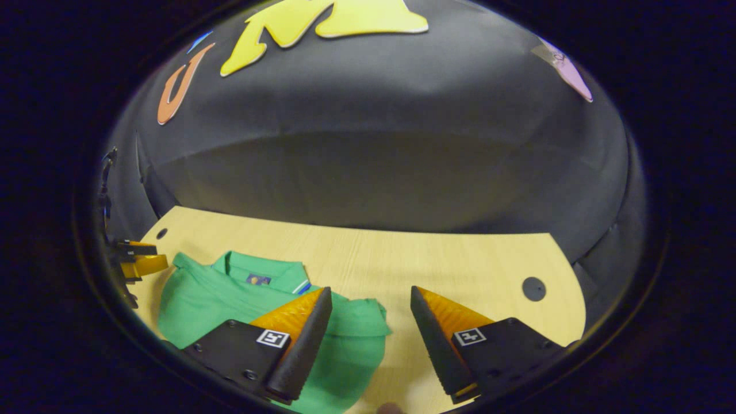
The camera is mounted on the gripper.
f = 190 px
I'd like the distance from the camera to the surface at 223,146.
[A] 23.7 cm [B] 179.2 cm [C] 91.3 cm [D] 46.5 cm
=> A
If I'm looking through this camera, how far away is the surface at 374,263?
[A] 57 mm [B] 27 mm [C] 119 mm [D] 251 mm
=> D
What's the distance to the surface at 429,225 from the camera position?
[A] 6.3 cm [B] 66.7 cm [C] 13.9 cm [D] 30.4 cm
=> D
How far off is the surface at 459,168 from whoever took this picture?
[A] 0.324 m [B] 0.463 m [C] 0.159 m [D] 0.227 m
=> D
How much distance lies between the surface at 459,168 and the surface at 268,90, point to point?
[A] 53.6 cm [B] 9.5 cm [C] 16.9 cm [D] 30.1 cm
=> D
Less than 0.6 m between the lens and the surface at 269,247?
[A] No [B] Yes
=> B
